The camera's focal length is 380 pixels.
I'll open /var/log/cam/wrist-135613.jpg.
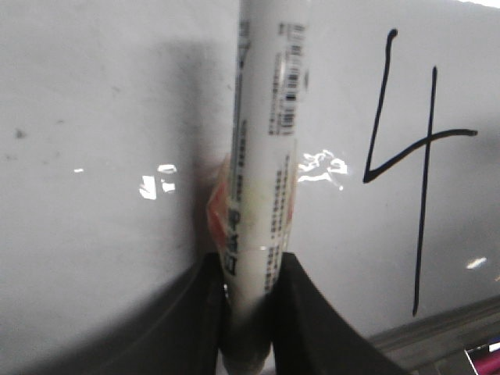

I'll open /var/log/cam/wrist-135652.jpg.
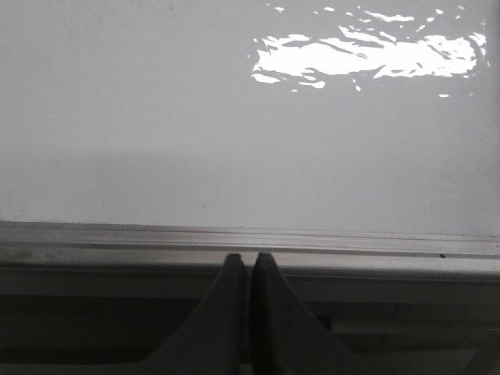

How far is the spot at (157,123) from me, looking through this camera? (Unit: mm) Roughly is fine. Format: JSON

{"result_mm": 194}

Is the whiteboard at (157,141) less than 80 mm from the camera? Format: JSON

{"result": false}

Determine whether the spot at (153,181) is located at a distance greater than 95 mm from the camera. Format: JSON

{"result": true}

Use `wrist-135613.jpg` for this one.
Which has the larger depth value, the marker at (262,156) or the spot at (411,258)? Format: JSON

{"result": "spot at (411,258)"}

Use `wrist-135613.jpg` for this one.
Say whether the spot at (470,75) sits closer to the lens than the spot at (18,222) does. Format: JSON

{"result": false}

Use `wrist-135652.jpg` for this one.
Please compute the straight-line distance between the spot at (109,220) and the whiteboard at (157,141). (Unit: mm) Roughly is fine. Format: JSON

{"result_mm": 45}

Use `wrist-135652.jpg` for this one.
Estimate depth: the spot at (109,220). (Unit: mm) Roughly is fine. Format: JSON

{"result_mm": 185}

